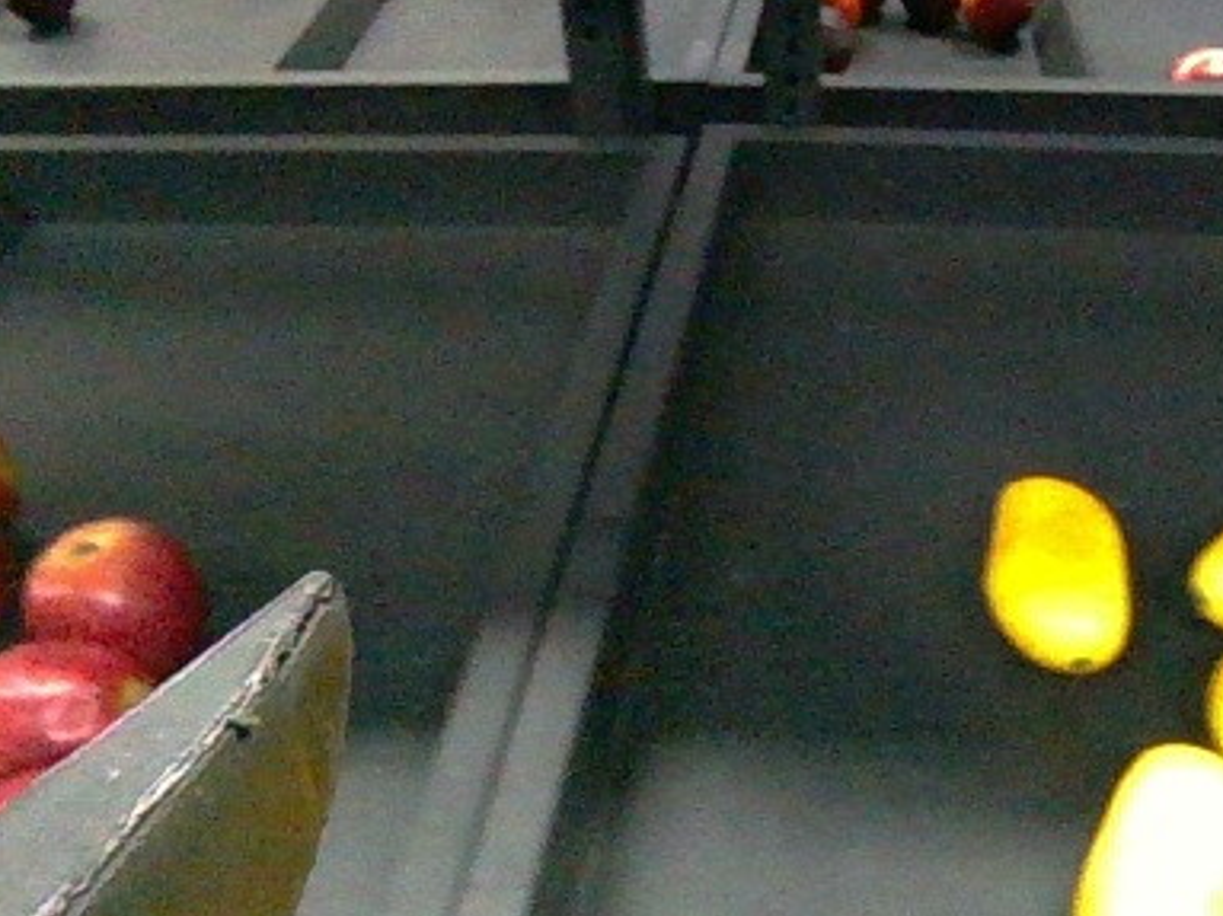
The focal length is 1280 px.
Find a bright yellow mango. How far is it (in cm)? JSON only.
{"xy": [1058, 582], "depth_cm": 60.5}
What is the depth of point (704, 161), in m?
0.887
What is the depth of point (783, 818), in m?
0.549
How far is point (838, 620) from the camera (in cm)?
64.1
